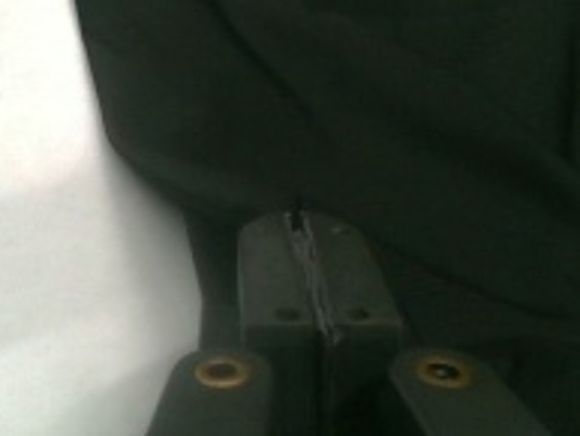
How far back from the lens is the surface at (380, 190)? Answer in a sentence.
The range from the camera to the surface at (380, 190) is 180 millimetres.
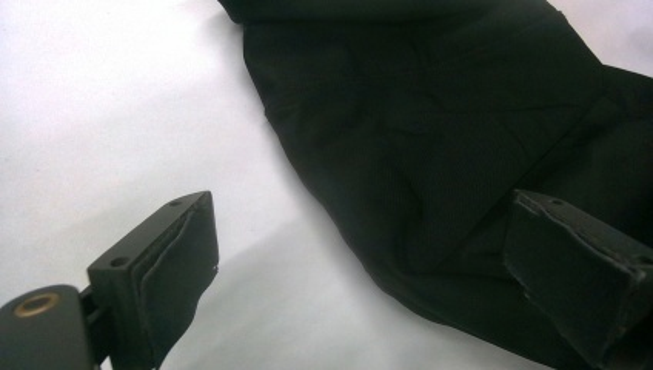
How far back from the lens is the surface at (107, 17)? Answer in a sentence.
The range from the camera to the surface at (107, 17) is 168 millimetres.
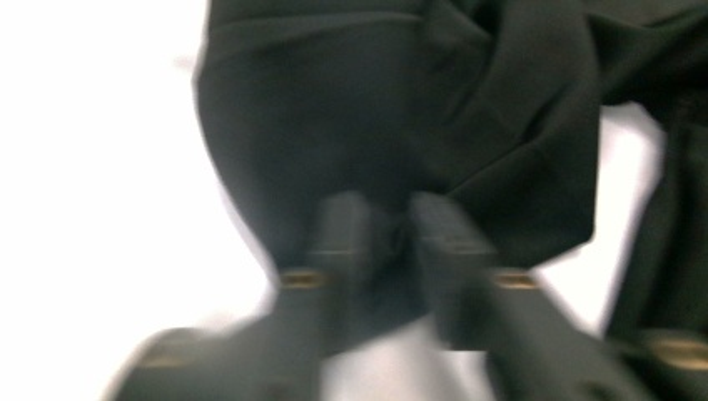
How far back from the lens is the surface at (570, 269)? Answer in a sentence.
The range from the camera to the surface at (570, 269) is 101 millimetres.
